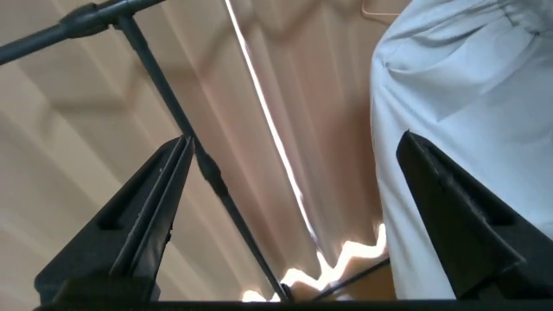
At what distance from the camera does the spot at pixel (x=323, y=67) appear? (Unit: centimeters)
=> 69 centimeters
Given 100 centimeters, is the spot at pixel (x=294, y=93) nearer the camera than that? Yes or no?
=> Yes
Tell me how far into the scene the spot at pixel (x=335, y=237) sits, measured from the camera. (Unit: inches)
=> 42 inches
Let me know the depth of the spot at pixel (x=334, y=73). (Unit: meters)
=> 0.71 meters
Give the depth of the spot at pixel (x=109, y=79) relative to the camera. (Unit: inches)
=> 21 inches
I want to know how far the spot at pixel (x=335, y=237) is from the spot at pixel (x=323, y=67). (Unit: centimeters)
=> 66 centimeters
